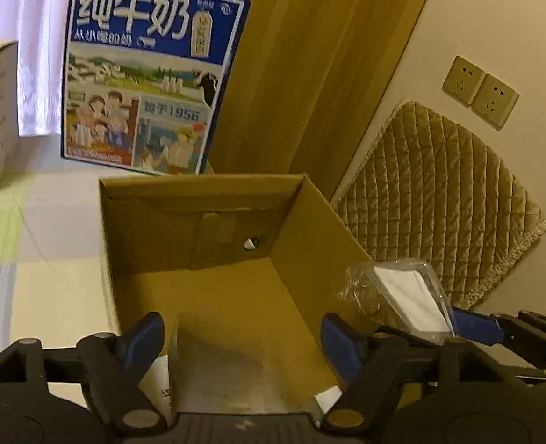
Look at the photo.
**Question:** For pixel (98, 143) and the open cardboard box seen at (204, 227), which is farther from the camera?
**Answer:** Pixel (98, 143)

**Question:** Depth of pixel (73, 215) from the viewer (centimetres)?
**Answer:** About 38.6 centimetres

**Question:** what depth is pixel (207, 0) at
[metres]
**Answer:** About 0.343 metres

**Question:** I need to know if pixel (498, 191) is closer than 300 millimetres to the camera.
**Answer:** No

